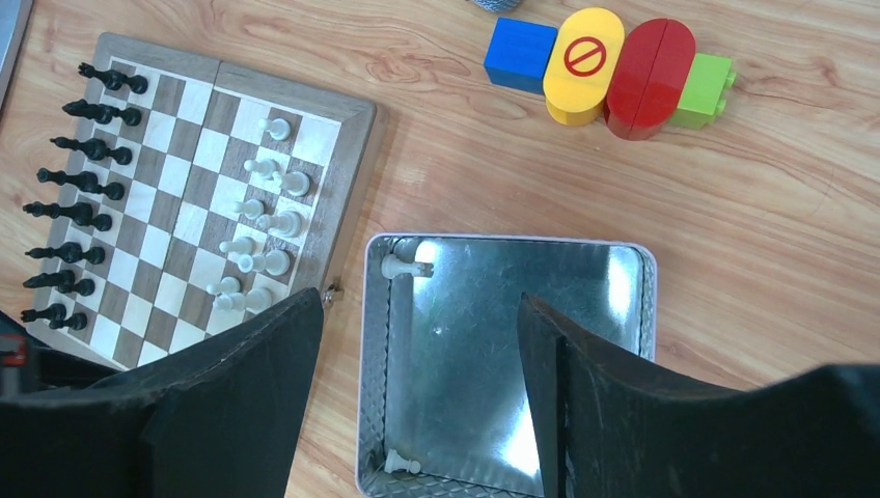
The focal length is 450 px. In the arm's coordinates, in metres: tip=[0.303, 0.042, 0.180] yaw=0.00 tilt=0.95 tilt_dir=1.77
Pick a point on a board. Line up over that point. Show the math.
Board: at (202, 104)
Where the gripper would land: (493, 282)
Offset right in the image ≈ -0.229 m
Offset up in the image ≈ 0.142 m
Image right, in the arm's axes = (cos(yaw), sin(yaw)) = (cos(0.00), sin(0.00)) = (1.000, 0.000)
Image up, in the arm's axes = (-sin(yaw), cos(yaw)) = (0.000, 1.000)
Move = offset right × image right + offset up × image up = -0.229 × (1.000, 0.000) + 0.142 × (0.000, 1.000) = (-0.229, 0.142) m
New position = tip + move = (0.303, 0.042) + (-0.229, 0.142) = (0.074, 0.184) m
Distance to move = √((-0.229)² + 0.142²) = 0.269 m
Lined up before the move (within 0.02 m)? 0.269 ≥ 0.02, so no
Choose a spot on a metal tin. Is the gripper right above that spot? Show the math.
Metal tin: at (444, 412)
Where the gripper would land: (493, 282)
Offset right in the image ≈ -0.036 m
Offset up in the image ≈ -0.093 m
Image right, in the arm's axes = (cos(yaw), sin(yaw)) = (cos(0.00), sin(0.00)) = (1.000, 0.000)
Image up, in the arm's axes = (-sin(yaw), cos(yaw)) = (0.000, 1.000)
Move = offset right × image right + offset up × image up = -0.036 × (1.000, 0.000) + (-0.093) × (0.000, 1.000) = (-0.036, -0.093) m
New position = tip + move = (0.303, 0.042) + (-0.036, -0.093) = (0.267, -0.051) m
Distance to move = √((-0.036)² + (-0.093)²) = 0.100 m
Lined up (within 0.02 m)? 0.100 ≥ 0.02, so no
